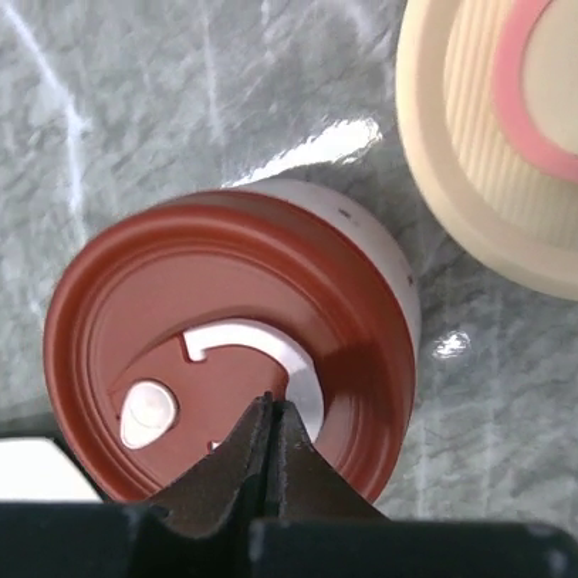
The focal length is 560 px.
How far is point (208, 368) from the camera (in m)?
0.16
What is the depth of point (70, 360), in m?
0.17
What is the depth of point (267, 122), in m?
0.22
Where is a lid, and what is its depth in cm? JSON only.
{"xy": [217, 298], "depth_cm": 15.3}
